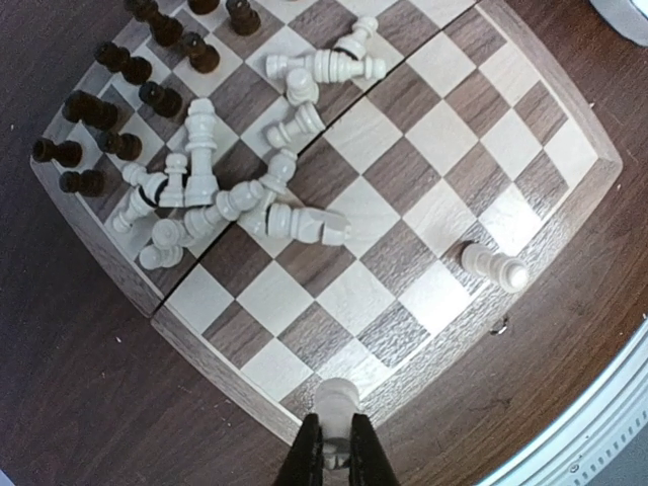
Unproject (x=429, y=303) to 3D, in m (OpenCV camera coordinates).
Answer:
(0.052, 0.027, 0.177)

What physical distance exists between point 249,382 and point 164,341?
0.233 feet

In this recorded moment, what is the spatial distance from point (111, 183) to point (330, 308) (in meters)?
0.144

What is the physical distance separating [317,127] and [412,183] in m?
0.056

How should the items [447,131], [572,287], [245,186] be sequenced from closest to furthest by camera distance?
[245,186]
[447,131]
[572,287]

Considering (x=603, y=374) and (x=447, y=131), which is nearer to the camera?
(x=447, y=131)

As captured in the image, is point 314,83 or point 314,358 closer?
point 314,83

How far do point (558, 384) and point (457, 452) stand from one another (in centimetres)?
9.6

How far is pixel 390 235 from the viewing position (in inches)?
6.76

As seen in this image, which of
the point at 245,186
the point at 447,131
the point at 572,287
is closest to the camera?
the point at 245,186

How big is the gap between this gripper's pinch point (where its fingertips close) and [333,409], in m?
0.007

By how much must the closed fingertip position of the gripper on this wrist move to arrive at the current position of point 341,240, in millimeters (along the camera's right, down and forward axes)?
(3, -59, 65)

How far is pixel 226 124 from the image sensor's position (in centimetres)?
16.2

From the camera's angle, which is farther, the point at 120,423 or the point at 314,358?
the point at 120,423

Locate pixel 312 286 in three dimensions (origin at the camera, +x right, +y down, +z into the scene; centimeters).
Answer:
(-1.1, 1.7, 17.5)

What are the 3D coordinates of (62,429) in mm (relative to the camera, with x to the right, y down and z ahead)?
(-254, 165, 220)

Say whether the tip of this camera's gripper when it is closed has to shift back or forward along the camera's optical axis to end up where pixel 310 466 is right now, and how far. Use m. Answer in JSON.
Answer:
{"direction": "back", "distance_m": 0.027}

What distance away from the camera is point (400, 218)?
6.71 inches

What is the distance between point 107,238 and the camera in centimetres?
17.0

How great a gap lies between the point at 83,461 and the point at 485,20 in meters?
0.475

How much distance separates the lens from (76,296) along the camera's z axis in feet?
0.659

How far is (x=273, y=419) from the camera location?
18.7 cm

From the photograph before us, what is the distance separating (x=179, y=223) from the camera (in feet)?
0.479

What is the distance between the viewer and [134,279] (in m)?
0.173

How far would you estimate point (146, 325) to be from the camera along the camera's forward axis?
8.04 inches

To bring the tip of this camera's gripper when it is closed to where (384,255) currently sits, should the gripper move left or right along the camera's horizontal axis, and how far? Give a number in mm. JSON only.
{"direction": "right", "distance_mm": 25}

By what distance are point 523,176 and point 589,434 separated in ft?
0.834
